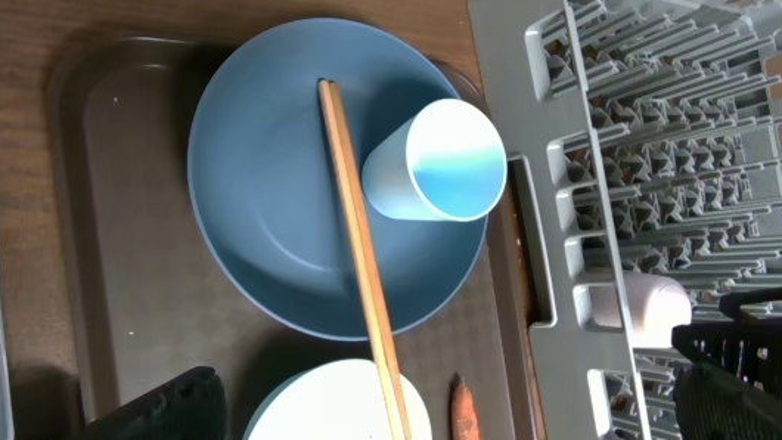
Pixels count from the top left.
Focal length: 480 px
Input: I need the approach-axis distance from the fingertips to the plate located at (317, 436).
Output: 141 mm.
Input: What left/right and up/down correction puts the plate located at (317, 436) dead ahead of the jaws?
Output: 82 mm to the left, then 184 mm down.
